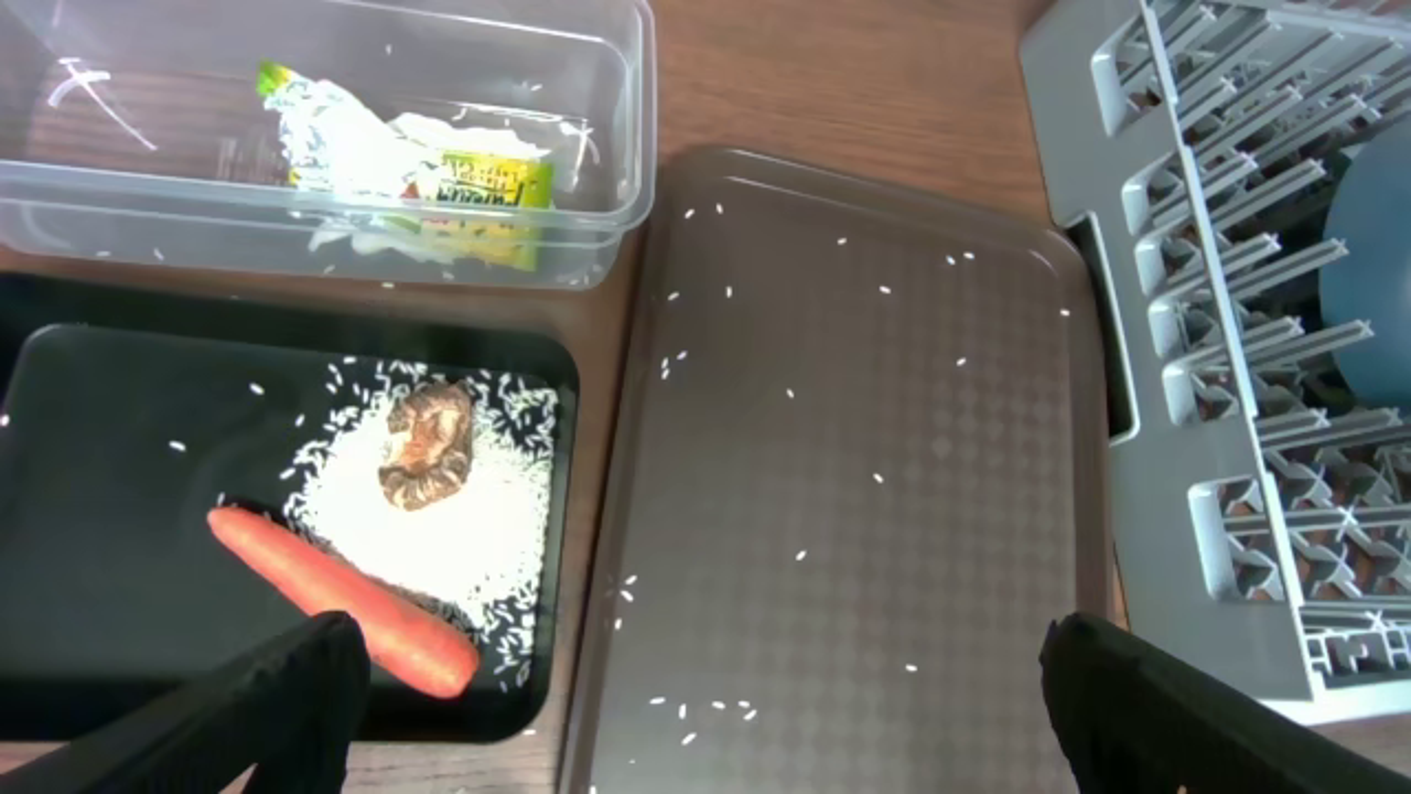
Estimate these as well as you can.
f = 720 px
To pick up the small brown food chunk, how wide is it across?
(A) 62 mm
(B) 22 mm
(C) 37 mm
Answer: C
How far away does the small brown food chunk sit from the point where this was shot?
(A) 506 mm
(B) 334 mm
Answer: B
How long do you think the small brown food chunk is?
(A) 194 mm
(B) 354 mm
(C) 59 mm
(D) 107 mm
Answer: C
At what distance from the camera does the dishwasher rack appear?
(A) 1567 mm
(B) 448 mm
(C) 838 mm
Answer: B
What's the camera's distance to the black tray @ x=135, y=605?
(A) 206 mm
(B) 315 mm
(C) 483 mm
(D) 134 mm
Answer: B
